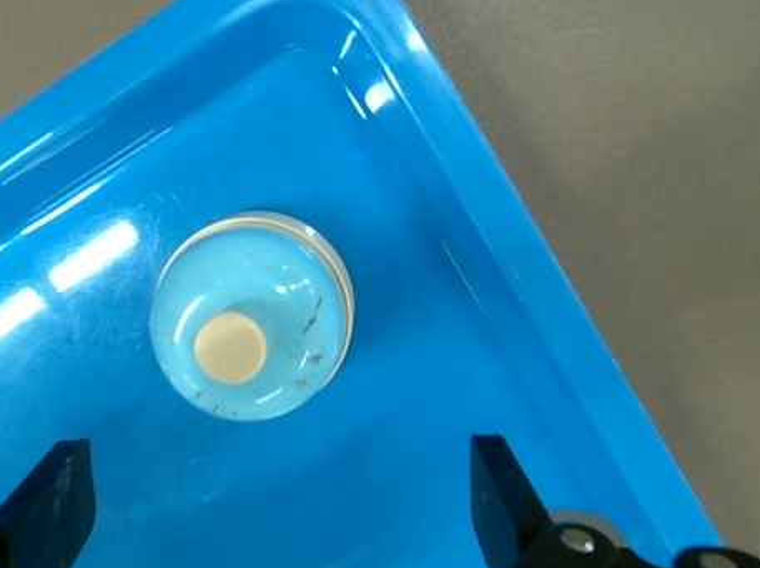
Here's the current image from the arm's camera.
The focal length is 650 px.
Find the left/right offset of the bell at (253,318) relative to the tips of the gripper. Reply in plain English.
0.3 inches left, roughly.
Should the arm shift up or down, in the image from its camera, to be aimed at the bell at (253,318)? Reply in plain English.
Up in the wrist-cam view.
How far ahead of the fingertips, along the gripper's axis, is the bell at (253,318)? Reply in plain English.
Roughly 0.7 inches ahead of the tips.
